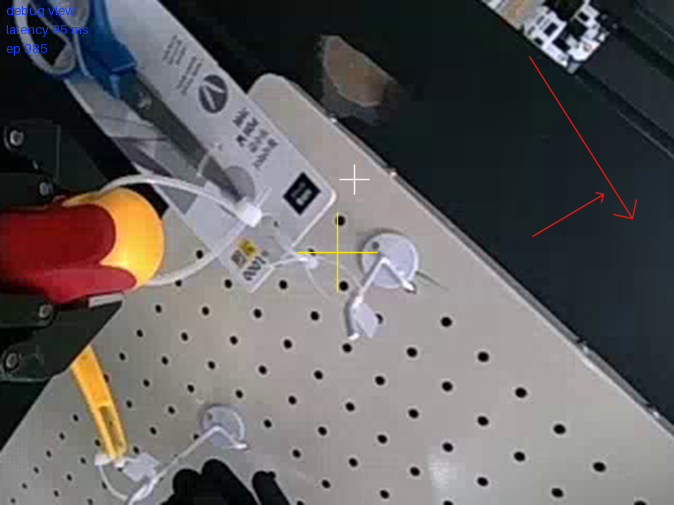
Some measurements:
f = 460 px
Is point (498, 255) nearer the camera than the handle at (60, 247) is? no
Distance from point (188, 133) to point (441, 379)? The distance is about 8 inches.
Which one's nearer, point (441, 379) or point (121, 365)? That's point (441, 379).
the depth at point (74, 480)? Roughly 16 inches.
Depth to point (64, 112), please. The depth is 14 inches.
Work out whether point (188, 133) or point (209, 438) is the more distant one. Farther: point (209, 438)
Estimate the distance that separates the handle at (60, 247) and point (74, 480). 16 inches
